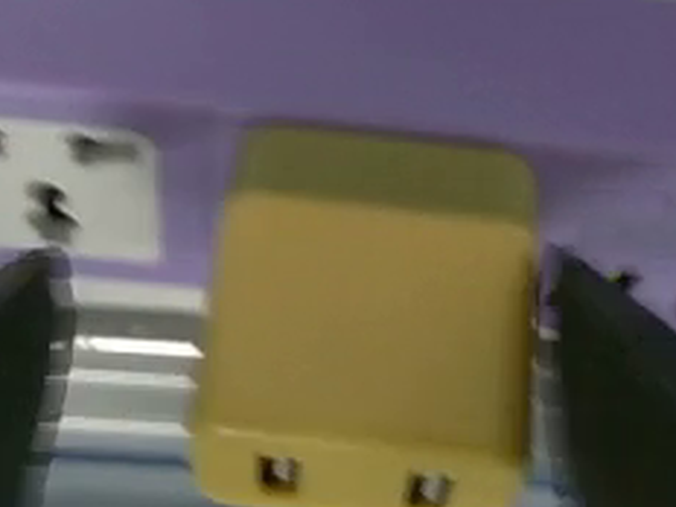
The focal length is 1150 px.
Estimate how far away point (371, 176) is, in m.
0.149
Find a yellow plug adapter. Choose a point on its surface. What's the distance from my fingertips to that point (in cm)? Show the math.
Where the fingertips would meet: pixel (299, 279), depth ≈ 14.9 cm
Yellow plug adapter: pixel (371, 319), depth ≈ 13.7 cm
Forward = object depth - fingertip depth = 13.7 - 14.9 = -1.2 cm
Right of the fingertips ≈ 0.9 cm
Down from the fingertips ≈ 0.3 cm
Straight-line distance = sqrt(forward^2 + right^2 + down^2) = sqrt((-1.2)^2 + 0.9^2 + 0.3^2) = 1.5 cm
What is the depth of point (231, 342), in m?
0.135
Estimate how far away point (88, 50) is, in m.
0.161
